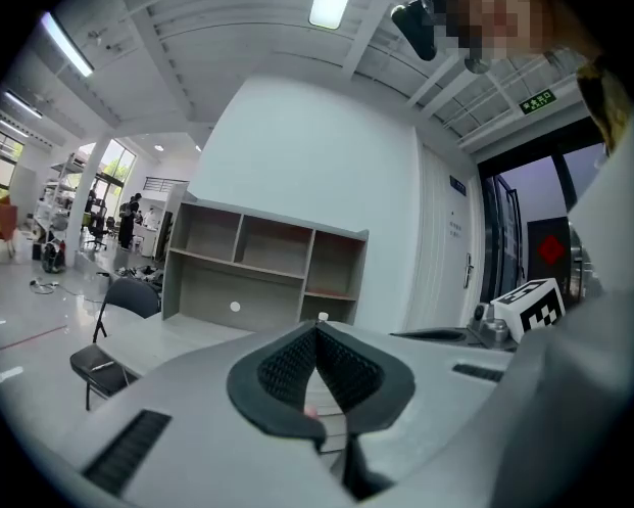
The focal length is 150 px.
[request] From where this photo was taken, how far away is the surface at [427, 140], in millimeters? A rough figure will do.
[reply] 1011 mm
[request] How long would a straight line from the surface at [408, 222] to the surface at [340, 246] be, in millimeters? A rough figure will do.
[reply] 515 mm
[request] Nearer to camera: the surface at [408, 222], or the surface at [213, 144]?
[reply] the surface at [213, 144]
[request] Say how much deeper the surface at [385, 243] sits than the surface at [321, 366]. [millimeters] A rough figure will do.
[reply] 774 mm
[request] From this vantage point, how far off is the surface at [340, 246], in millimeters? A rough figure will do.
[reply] 813 mm
